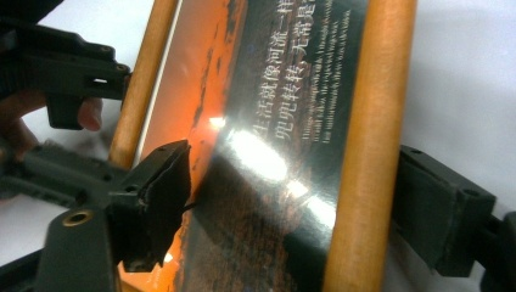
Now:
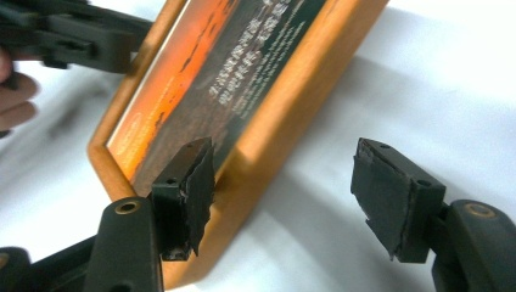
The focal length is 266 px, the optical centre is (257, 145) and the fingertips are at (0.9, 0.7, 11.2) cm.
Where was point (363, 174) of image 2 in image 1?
[195, 263]
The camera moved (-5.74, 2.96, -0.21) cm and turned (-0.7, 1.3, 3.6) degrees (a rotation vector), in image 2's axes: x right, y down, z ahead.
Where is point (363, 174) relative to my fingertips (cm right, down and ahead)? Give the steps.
In image 1: (195, 263)
Lens distortion: small
Without the rotation = (195, 263) rotated by (0.7, -1.3, -3.6) degrees = (196, 264)
Disparity in x = 196 - 363 = -167 px
Pixels from centre = 196 - 257 = -61 px
Depth = (focal length * move right - pixels from centre * move ahead) / disparity = (266 * (-5.74) - (-61) * (-0.21)) / (-167) = (-1526.84 - 12.81) / (-167) = -1539.65 / (-167) = 9.2 cm
Right of the camera = (x - centre x) * depth / focal length = (363 - 257) * 9.2 / 266 = 3.7 cm
Down from the camera = (y - centre y) * depth / focal length = (174 - 145) * 9.2 / 266 = 1.0 cm
From the fingertips = (right, down, depth) - fingertips = (3.7, 1.0, 9.2) - (0.9, 0.7, 11.2) = (2.8, 0.3, -2.0) cm
Would closing now pinch that exact spot? maybe
